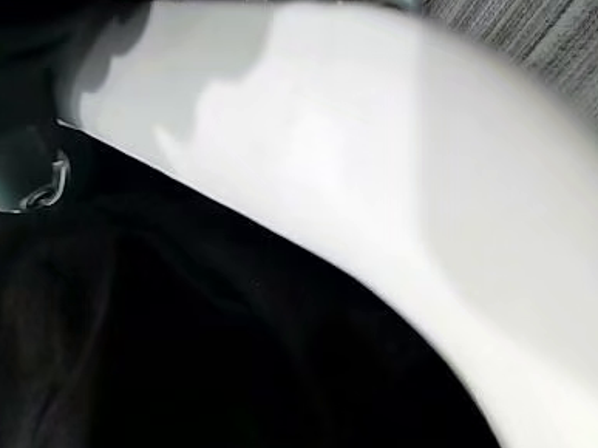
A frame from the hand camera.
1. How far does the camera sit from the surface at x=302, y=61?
Approximately 6.2 centimeters.
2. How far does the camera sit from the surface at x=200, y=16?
Approximately 7.0 centimeters.
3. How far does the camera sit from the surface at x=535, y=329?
Approximately 6.2 centimeters.
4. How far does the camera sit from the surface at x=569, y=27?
Approximately 69.5 centimeters.
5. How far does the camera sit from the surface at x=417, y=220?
Approximately 6.3 centimeters.
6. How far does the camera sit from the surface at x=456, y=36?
Approximately 6.1 centimeters.
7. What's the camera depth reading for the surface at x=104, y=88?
Approximately 8.0 centimeters.
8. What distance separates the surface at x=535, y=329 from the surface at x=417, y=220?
Approximately 1.8 centimeters.
